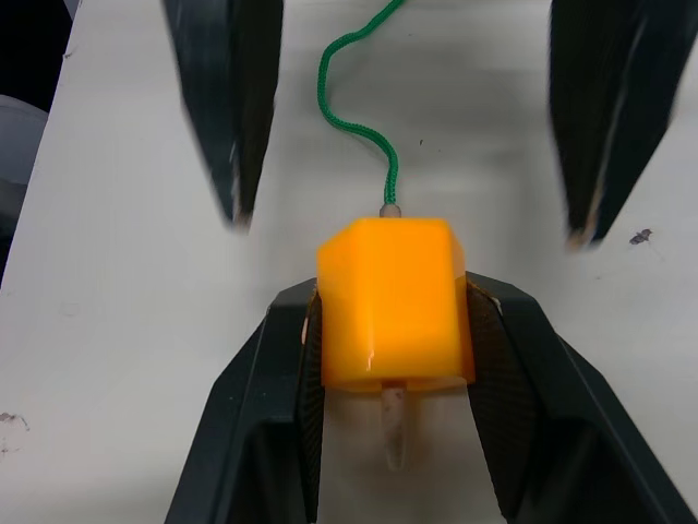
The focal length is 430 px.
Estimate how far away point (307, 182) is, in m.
0.112
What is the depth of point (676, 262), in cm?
10.3
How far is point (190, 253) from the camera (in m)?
0.104
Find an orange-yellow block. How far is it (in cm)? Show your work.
Position in the image: (393, 299)
Opposite edges: (390, 218), (398, 384)
Apparent size = √((398 − 390)² + (384 − 218)²) = 166 px
Physical size ≈ 3.1 cm
Depth = focal length × physical size / apparent size = 430 × 3.1 / 166 = 8.0 cm
